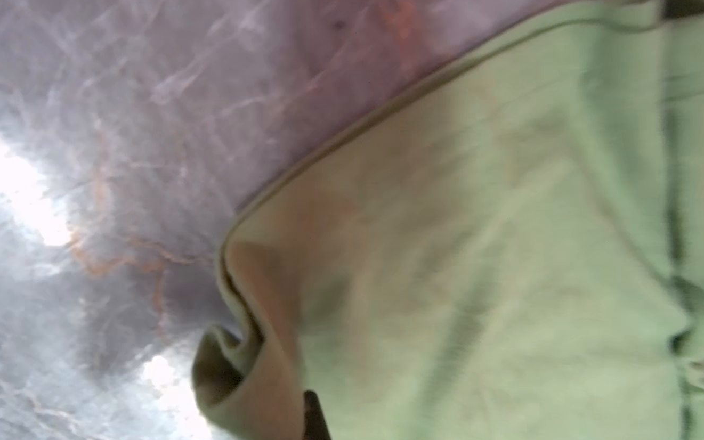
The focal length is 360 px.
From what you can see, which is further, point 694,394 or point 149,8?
point 694,394

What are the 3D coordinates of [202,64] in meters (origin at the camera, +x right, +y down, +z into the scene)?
(-0.037, -0.036, 0.083)

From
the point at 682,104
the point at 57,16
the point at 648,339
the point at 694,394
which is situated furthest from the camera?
the point at 694,394

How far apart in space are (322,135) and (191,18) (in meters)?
0.043

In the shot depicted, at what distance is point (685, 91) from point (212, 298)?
5.86 inches

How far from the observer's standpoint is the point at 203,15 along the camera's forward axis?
8.0cm

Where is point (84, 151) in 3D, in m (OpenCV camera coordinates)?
(-0.064, -0.015, 0.076)

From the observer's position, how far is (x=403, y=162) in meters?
0.113

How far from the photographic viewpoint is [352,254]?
0.114 m

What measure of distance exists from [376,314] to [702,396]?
0.175m

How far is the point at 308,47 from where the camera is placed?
0.093 meters

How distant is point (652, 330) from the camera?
6.78 inches

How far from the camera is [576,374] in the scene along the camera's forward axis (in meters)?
0.165

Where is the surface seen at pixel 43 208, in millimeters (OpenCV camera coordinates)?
(-74, -3, 75)

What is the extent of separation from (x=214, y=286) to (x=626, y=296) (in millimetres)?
158

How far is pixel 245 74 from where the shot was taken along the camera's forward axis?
0.288ft

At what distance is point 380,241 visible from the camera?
116 millimetres

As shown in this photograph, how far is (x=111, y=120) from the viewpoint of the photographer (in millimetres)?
77

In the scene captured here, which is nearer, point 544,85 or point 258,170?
point 258,170

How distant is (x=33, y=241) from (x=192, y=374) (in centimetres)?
5.5

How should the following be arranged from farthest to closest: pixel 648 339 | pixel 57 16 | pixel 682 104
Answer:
pixel 648 339, pixel 682 104, pixel 57 16

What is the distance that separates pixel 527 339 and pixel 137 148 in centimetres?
14.6
